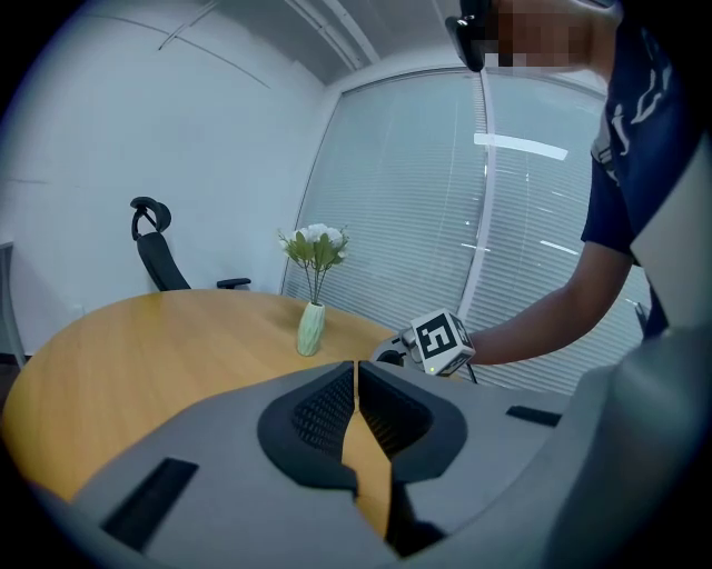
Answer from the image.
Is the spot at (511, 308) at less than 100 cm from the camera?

yep

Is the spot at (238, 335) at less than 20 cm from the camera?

nope

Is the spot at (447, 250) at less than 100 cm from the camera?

yep

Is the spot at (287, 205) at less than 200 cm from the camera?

yep

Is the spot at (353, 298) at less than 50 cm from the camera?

nope

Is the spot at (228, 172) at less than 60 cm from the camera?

nope

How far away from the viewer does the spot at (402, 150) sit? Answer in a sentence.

The spot at (402, 150) sits about 73.2 cm away.

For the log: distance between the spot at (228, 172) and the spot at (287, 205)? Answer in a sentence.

I get 48.2 cm.

